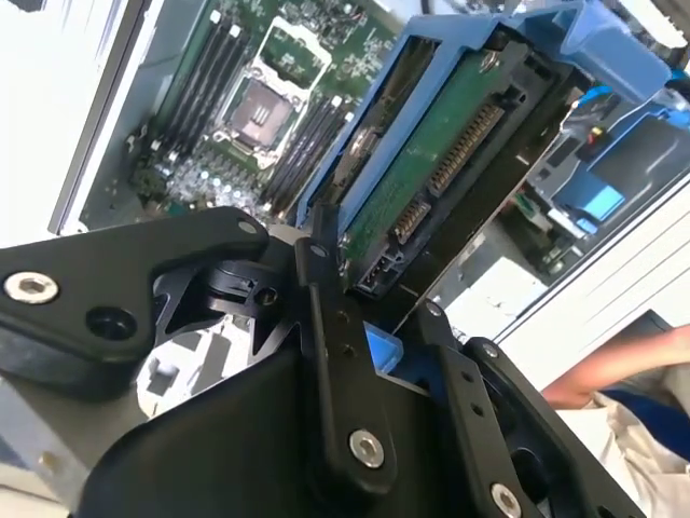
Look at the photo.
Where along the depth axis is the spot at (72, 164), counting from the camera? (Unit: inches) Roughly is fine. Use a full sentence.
From the viewpoint of this photo, the spot at (72, 164) is 14 inches away.
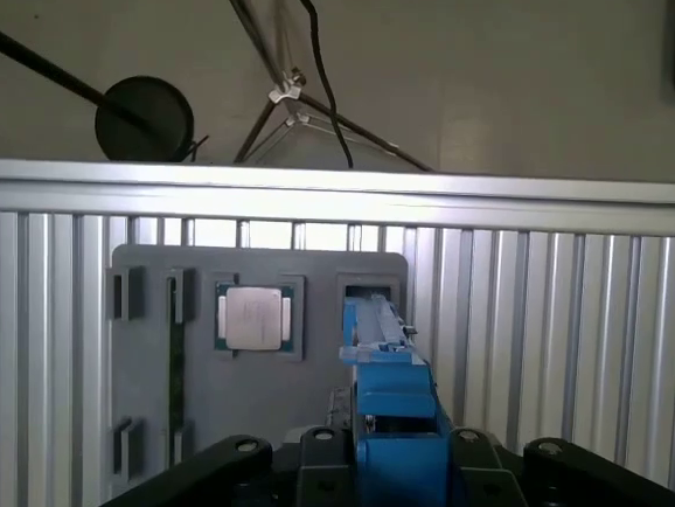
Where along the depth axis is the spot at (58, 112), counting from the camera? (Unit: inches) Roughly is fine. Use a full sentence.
From the viewpoint of this photo, the spot at (58, 112) is 45 inches away.
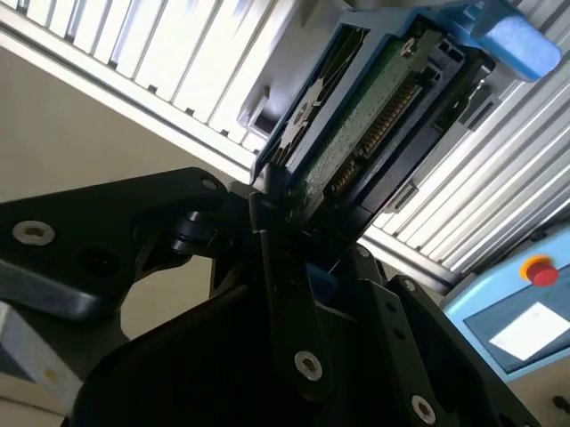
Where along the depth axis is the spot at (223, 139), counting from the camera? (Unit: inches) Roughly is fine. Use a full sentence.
From the viewpoint of this photo, the spot at (223, 139) is 15 inches away.
